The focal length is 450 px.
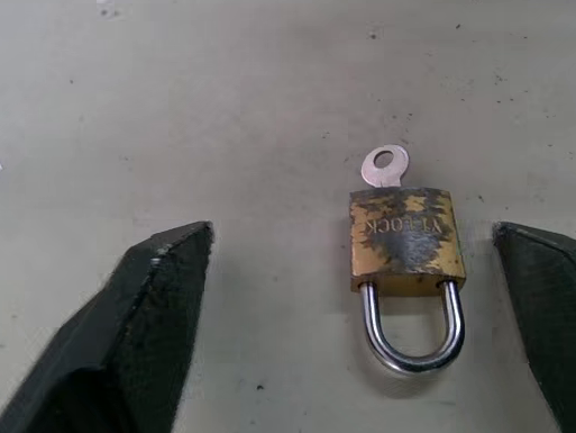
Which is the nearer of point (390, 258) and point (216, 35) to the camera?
point (390, 258)

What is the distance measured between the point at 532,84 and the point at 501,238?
0.193 feet

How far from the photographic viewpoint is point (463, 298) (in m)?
0.096

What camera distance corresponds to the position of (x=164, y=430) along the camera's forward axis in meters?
0.077

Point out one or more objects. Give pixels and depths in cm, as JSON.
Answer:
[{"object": "brass padlock", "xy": [405, 240], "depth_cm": 9.5}]

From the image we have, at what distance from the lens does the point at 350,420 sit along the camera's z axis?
0.283 ft

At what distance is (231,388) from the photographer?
91mm

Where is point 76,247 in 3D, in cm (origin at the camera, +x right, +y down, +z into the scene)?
(-5.3, 0.8, 11.4)

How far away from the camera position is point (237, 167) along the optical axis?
12.3cm

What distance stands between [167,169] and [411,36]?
9.1cm

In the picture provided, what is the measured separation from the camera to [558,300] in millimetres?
74

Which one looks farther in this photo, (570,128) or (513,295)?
(570,128)

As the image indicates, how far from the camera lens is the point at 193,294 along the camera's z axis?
3.75 inches

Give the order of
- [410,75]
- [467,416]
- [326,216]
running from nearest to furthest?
[467,416]
[326,216]
[410,75]

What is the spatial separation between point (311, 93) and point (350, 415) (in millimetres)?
91

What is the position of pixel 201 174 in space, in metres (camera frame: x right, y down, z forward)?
(-0.023, -0.011, 0.123)

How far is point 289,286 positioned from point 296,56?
0.081 meters

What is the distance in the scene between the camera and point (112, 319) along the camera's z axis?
0.212ft
